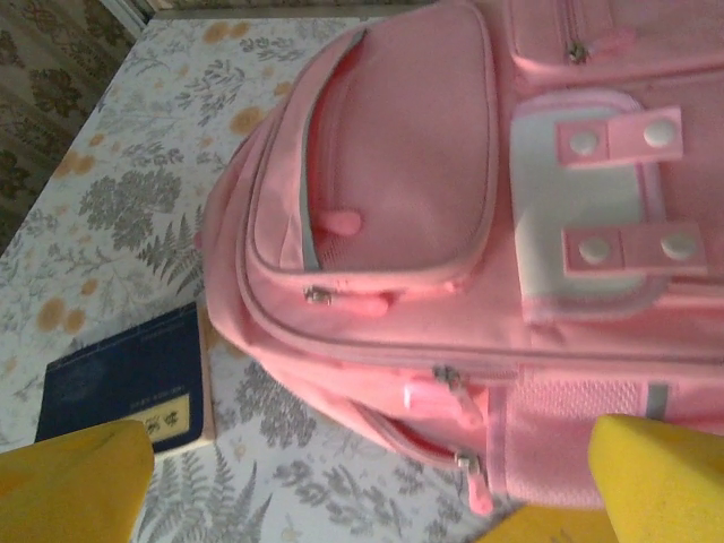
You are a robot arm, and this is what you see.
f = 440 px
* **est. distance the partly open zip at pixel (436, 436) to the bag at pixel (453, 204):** 14.0 cm
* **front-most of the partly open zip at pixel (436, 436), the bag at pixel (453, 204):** the bag
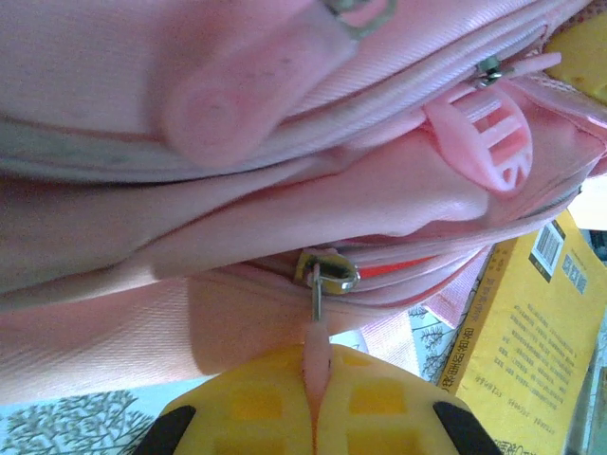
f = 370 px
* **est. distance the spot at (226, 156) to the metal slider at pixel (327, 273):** 4.2 cm
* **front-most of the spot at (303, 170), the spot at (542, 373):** the spot at (303, 170)
